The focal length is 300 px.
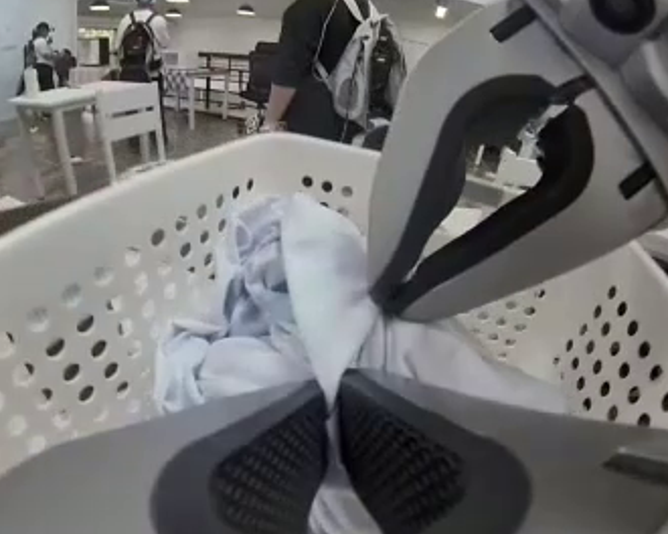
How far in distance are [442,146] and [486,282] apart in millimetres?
44

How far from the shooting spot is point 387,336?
0.12 meters

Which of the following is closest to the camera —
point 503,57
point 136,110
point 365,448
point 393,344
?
point 503,57

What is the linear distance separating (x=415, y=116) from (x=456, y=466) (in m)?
0.09

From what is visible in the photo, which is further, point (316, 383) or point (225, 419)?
point (316, 383)

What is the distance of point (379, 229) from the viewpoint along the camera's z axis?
98 millimetres

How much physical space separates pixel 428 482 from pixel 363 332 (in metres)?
0.06

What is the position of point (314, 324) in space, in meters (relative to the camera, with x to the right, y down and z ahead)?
(-0.007, 0.023, 0.119)

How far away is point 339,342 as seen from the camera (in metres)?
0.12

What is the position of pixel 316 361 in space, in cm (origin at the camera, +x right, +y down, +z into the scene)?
(-0.6, 3.5, 11.4)

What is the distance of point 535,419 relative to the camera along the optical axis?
0.07 metres

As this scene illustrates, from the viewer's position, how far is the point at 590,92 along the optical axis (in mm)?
61

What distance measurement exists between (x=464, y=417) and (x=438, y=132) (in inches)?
3.20

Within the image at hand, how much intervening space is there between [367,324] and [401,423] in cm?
4.5

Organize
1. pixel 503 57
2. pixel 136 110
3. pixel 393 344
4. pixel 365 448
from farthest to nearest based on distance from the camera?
1. pixel 136 110
2. pixel 393 344
3. pixel 365 448
4. pixel 503 57

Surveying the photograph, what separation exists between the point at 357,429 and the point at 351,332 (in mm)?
36

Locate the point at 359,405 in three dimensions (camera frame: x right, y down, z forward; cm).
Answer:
(0.9, 4.7, 10.0)

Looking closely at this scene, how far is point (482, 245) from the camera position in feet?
0.29

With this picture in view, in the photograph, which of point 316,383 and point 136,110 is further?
point 136,110

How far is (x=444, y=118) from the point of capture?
0.263 feet

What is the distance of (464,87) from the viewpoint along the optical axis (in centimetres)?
7.5

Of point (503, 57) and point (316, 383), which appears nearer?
point (503, 57)

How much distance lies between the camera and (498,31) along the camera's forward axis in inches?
2.57
